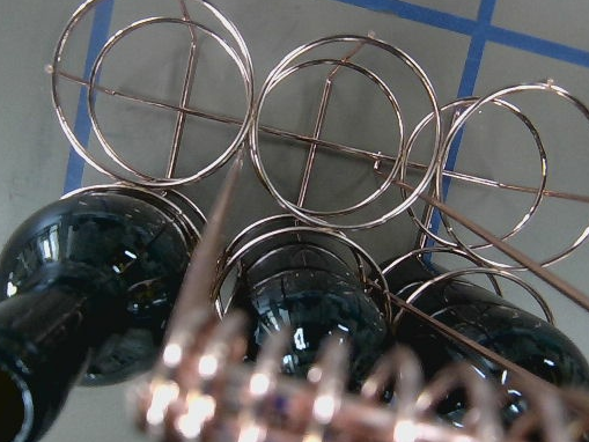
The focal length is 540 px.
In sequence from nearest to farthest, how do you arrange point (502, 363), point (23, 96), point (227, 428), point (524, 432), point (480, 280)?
point (227, 428) → point (524, 432) → point (502, 363) → point (23, 96) → point (480, 280)

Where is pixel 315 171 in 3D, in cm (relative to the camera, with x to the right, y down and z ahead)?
(1.4, -3.2, 35.8)

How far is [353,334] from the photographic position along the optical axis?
7.79 inches

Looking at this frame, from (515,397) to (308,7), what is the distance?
0.256 m

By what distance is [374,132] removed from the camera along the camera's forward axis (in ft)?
1.175

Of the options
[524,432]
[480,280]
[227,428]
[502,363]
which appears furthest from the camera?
[480,280]

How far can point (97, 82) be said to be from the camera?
1.101ft

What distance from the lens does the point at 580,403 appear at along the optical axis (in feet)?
0.644

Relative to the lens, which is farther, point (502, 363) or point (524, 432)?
point (502, 363)

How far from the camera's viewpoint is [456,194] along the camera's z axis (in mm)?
367

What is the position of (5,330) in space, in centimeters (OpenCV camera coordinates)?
(-5.7, 2.2, 10.5)

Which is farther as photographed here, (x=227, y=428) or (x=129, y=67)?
(x=129, y=67)

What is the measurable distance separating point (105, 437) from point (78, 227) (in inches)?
9.27

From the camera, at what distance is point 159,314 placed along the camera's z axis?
0.190 meters

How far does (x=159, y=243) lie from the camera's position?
0.194 metres

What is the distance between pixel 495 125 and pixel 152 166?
22.8cm

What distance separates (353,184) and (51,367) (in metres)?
0.273

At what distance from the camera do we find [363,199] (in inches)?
14.26

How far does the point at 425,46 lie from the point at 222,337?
0.249 meters

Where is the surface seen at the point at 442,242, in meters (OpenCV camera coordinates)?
(0.099, 0.015, 0.364)

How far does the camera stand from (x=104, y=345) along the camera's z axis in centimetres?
14.9

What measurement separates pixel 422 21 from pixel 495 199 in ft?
0.417

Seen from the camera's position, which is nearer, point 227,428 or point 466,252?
point 227,428
